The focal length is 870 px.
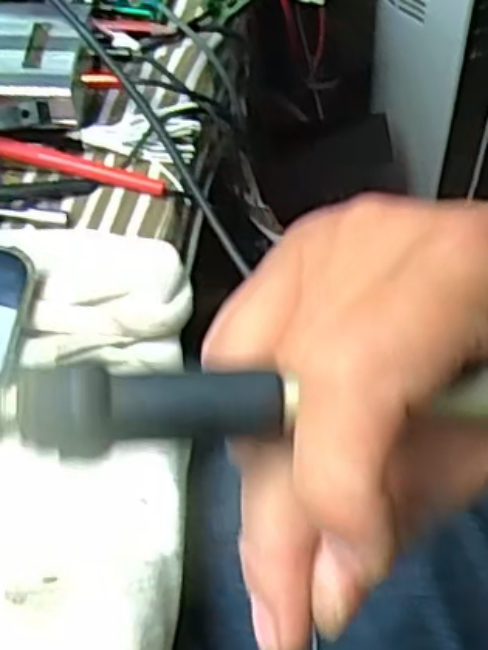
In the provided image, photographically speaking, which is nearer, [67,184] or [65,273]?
[65,273]

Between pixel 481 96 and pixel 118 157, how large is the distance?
436 mm

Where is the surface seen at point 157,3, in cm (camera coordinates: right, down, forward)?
(-4.4, -16.4, 45.4)

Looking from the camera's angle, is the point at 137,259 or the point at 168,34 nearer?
the point at 137,259

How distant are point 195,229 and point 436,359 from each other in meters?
0.281

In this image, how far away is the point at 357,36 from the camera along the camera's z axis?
97.0 centimetres

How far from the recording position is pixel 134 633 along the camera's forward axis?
314 millimetres

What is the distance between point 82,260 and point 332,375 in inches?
9.36

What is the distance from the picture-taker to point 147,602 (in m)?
0.323

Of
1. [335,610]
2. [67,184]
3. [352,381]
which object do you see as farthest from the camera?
[67,184]

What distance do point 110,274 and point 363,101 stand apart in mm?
741

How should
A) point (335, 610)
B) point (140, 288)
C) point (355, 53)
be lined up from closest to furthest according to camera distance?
point (335, 610)
point (140, 288)
point (355, 53)

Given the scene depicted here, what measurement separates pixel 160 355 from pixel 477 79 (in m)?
0.492

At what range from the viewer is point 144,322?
364 mm

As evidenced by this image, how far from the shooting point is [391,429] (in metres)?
0.163

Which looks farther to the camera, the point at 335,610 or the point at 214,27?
the point at 214,27

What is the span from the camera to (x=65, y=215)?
0.408 metres

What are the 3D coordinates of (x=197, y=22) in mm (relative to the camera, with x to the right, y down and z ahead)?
(-24, -158, 463)

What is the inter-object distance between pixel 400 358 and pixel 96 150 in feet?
0.966

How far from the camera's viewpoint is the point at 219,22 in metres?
0.465

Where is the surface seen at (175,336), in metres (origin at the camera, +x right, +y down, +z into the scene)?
(-0.029, 0.005, 0.375)

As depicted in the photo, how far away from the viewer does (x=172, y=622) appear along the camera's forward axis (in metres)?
0.336

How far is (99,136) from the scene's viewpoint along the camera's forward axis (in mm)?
422
